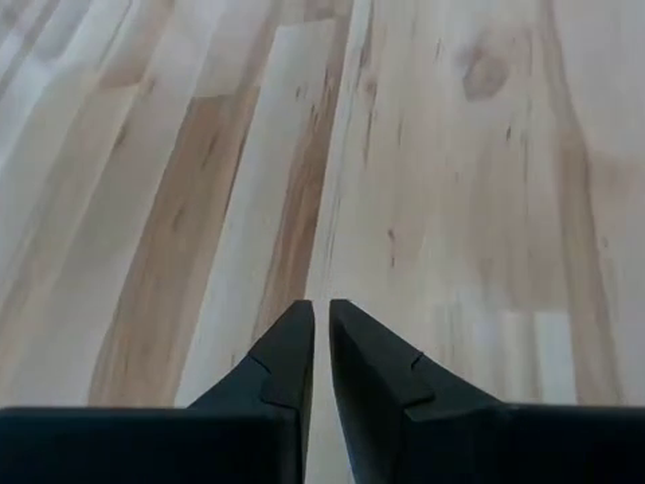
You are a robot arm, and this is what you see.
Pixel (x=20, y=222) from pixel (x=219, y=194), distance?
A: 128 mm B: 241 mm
A: 128 mm

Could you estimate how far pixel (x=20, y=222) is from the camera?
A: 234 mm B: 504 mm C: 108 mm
A: 234 mm

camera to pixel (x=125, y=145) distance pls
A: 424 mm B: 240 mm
B: 240 mm

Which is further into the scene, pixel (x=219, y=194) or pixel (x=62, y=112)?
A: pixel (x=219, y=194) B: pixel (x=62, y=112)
B: pixel (x=62, y=112)

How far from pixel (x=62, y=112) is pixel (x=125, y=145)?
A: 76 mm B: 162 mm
A: 76 mm

